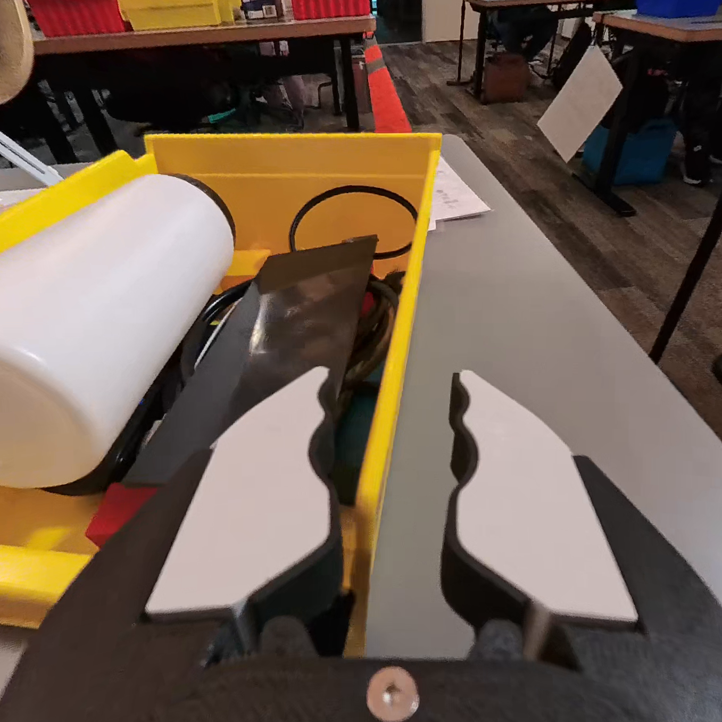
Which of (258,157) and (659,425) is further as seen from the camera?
(258,157)

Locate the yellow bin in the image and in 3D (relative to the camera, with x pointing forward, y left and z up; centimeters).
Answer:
(396, 374), at (13.1, -1.2, -0.5)

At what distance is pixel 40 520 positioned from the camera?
20.8 cm

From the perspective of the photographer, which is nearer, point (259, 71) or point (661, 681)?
point (661, 681)

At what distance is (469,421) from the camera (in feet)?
0.332

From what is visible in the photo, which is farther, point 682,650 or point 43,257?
point 43,257

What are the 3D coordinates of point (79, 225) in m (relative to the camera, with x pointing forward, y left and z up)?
(0.200, 0.118, 0.056)

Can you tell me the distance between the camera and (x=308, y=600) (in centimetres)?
6.9

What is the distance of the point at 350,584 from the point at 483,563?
58mm

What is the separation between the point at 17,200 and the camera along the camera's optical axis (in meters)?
0.542

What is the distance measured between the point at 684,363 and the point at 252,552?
156.5cm

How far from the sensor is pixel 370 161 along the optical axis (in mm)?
318

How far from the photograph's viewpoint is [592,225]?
1981 mm

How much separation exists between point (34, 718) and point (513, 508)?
7.4cm

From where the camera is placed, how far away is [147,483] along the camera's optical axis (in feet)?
0.508

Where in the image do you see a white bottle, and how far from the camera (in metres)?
(50, 330), 0.151 metres

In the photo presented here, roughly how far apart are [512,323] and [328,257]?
0.137 meters

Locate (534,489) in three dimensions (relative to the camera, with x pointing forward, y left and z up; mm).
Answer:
(80, -35, -26)

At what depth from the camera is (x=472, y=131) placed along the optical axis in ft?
10.701
